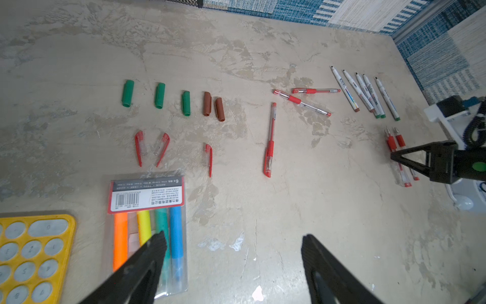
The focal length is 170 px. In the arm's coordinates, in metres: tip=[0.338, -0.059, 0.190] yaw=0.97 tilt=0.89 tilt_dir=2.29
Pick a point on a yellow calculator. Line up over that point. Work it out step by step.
Yellow calculator: pixel (34, 258)
Going straight down, the gripper lands at: (201, 230)
Error right in the picture: about -0.177 m
Error up in the picture: about -0.023 m
Picture right, in the arm's axes = (cos(yaw), sin(yaw)) = (cos(0.97), sin(0.97)) = (0.565, 0.825)
Picture up, in the arm's axes = (-sin(yaw), cos(yaw)) = (-0.825, 0.565)
Move = error right * picture right + error up * picture up = -0.177 * (0.565, 0.825) + (-0.023) * (-0.825, 0.565) = (-0.081, -0.159) m
New position = tip + move = (0.338, -0.059) + (-0.081, -0.159) = (0.257, -0.218) m
Distance to move = sqrt((-0.081)^2 + (-0.159)^2) = 0.178 m
Lined up to begin with (within 0.02 m)? 0.178 >= 0.02, so no
